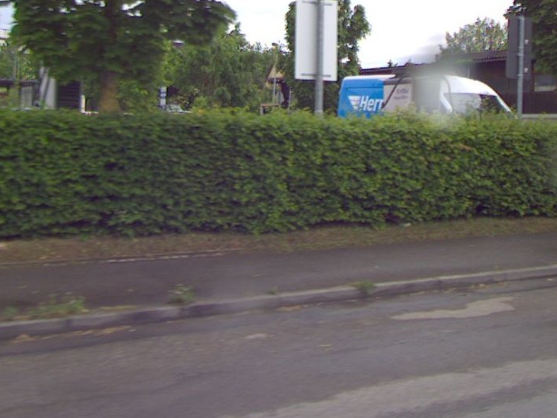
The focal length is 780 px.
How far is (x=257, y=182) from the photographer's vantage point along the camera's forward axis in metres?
10.5

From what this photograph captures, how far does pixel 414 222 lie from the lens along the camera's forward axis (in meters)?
11.7

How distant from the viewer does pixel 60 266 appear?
8.37 m

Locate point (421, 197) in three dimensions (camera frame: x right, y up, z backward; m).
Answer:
(2.19, 0.18, -12.02)

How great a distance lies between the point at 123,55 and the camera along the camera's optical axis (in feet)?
31.2

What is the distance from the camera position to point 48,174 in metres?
9.01

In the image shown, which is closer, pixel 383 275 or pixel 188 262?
pixel 383 275

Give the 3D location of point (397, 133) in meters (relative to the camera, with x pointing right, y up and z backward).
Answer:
(1.75, 1.07, -11.51)

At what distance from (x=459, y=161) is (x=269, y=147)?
138 inches

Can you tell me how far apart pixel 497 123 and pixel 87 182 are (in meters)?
6.71

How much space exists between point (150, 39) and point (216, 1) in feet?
4.24

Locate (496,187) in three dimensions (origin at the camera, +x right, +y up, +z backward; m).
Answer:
(3.55, 0.36, -12.84)

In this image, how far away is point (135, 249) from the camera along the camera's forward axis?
9244mm

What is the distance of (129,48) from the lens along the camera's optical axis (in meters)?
9.61

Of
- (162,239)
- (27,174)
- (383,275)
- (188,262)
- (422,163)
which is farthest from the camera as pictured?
(422,163)

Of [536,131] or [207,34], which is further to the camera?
[536,131]

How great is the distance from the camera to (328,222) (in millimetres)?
11173

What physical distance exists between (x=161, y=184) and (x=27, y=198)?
5.34 ft

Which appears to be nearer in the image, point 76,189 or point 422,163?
point 76,189

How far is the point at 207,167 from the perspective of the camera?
399 inches

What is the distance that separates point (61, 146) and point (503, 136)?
7201 millimetres

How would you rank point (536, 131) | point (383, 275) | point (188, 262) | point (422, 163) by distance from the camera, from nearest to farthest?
point (383, 275)
point (188, 262)
point (422, 163)
point (536, 131)

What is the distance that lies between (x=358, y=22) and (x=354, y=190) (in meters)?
23.6
